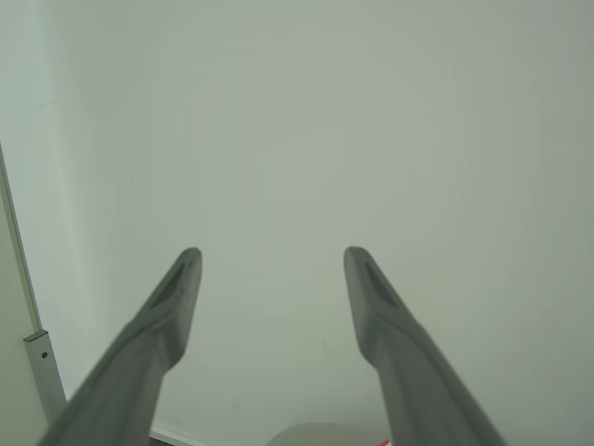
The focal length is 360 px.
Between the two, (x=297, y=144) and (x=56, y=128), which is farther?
(x=56, y=128)

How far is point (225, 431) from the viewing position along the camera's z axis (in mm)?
688

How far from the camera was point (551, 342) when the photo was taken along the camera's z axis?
0.477 m

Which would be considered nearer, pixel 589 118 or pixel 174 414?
pixel 589 118

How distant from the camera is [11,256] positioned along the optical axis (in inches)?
24.16

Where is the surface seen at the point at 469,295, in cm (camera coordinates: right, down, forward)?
(24.2, 10.3, 50.3)

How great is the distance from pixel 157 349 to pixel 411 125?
19.32 inches

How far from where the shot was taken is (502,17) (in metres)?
0.450

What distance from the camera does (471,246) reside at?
49.5 centimetres

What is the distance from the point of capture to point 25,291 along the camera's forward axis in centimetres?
63.6

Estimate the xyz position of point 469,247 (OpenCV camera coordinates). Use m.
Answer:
(0.234, 0.035, 0.496)

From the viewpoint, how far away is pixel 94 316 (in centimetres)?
75.4

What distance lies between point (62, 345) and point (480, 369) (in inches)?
31.67

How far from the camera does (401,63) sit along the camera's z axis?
1.615 ft

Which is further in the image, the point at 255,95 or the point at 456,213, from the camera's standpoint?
the point at 255,95

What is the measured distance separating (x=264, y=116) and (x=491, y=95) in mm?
307

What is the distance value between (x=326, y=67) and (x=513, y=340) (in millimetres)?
463
